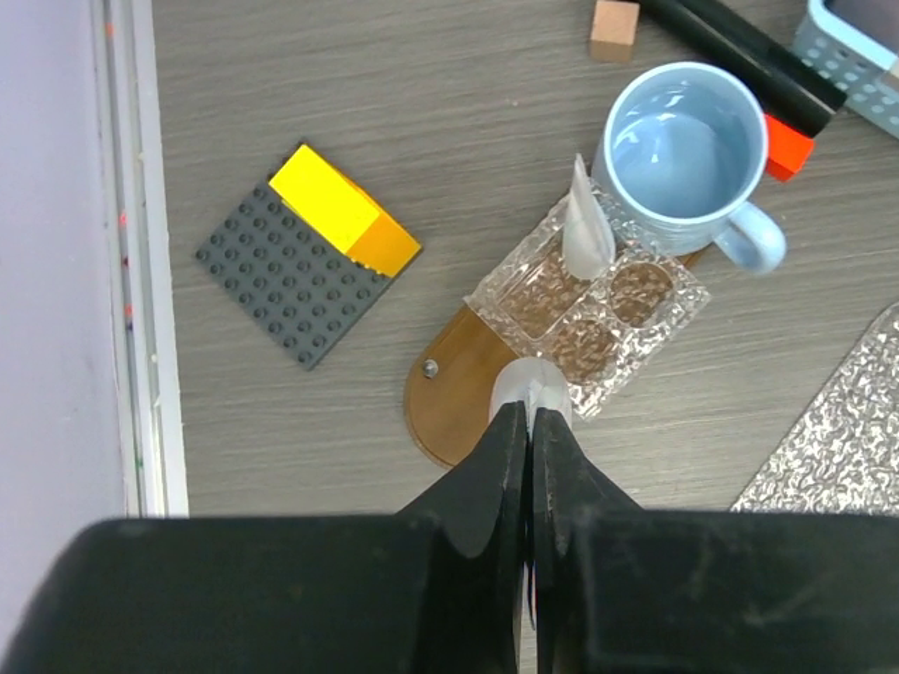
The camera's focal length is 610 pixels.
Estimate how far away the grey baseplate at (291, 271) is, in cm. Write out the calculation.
Physical size ≈ 12.6 cm
Edges: (230, 215), (350, 326)
Size in pixels = √((350 − 230)² + (326 − 215)²) = 163 px
Depth = focal length × physical size ÷ size in pixels = 610 × 12.6 ÷ 163 = 47.2 cm
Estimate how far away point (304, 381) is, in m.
0.460
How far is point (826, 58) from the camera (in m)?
0.402
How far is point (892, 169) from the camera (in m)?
0.436
